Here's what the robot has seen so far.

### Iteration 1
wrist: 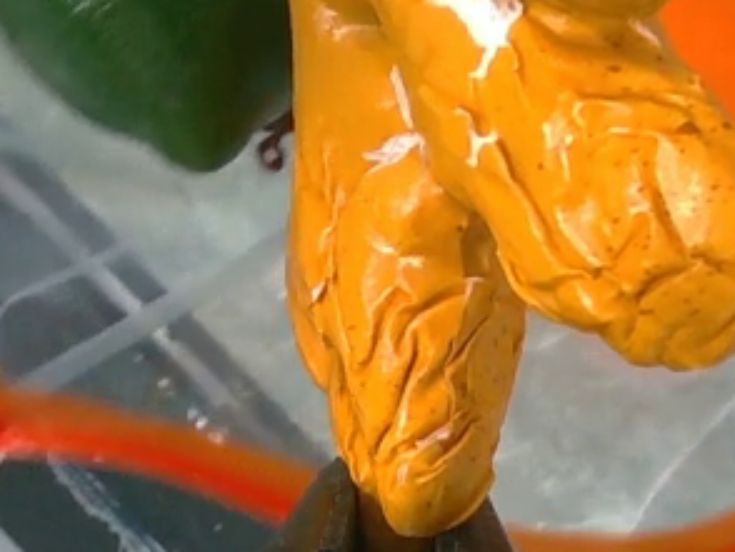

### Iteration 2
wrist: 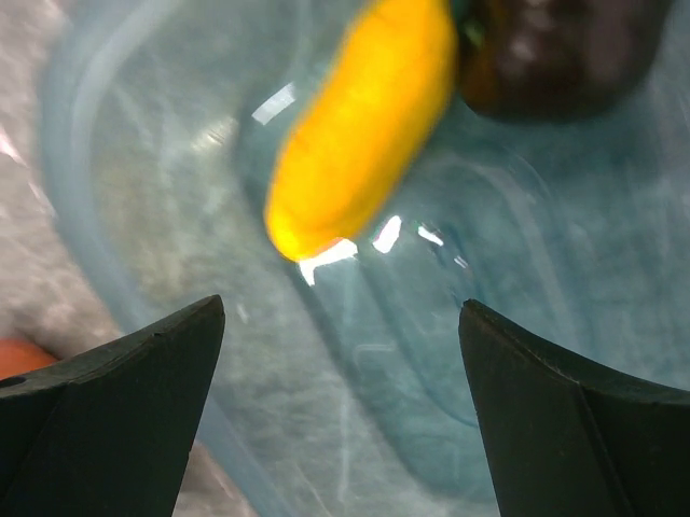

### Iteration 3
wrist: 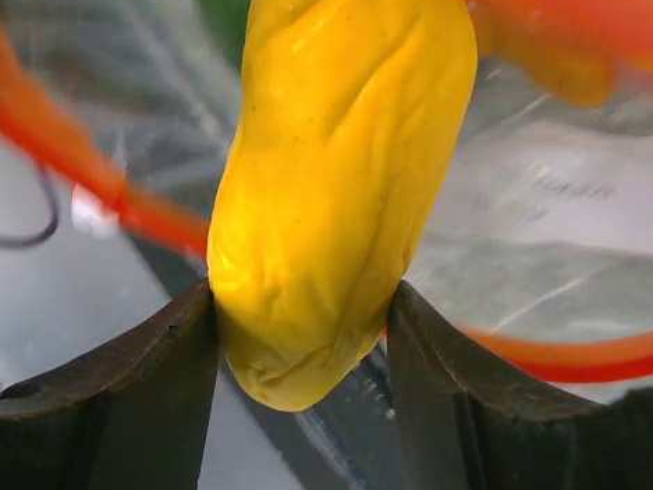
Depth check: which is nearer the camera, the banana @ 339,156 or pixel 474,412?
pixel 474,412
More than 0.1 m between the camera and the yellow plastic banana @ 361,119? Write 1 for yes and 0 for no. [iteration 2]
1
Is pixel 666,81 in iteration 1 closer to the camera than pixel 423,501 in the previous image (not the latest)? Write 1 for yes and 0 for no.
1
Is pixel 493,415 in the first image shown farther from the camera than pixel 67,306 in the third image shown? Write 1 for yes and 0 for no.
0
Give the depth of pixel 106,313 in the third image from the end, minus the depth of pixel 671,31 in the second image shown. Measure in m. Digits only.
0.197
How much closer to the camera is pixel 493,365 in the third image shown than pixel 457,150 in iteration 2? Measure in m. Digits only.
0.105
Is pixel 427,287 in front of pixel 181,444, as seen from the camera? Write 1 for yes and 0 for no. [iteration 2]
0
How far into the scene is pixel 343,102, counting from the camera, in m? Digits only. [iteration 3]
0.090
